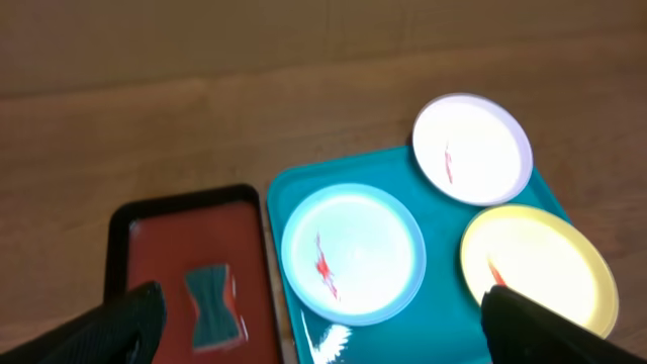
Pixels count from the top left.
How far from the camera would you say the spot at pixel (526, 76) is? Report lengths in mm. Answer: ~636 millimetres.
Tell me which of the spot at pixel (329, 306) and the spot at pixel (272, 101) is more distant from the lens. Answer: The spot at pixel (272, 101).
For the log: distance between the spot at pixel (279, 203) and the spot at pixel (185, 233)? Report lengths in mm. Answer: ~132 millimetres.
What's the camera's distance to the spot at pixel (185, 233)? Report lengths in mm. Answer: ~440 millimetres.
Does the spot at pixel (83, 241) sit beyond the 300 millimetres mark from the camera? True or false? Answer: True.
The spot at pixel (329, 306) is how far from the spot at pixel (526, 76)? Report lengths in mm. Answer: ~578 millimetres.
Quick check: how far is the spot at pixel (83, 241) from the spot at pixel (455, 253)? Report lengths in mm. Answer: ~501 millimetres.
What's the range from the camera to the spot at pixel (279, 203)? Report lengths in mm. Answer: ~471 millimetres.
